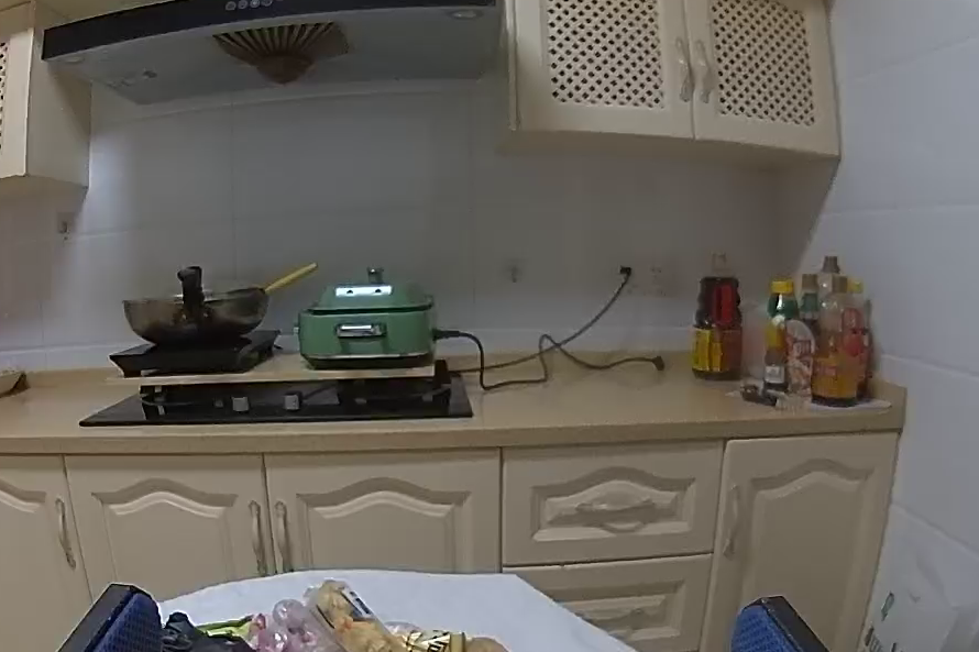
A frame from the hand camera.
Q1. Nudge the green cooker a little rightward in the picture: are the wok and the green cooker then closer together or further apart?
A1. Further apart.

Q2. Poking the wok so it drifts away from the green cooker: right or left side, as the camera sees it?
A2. Right.

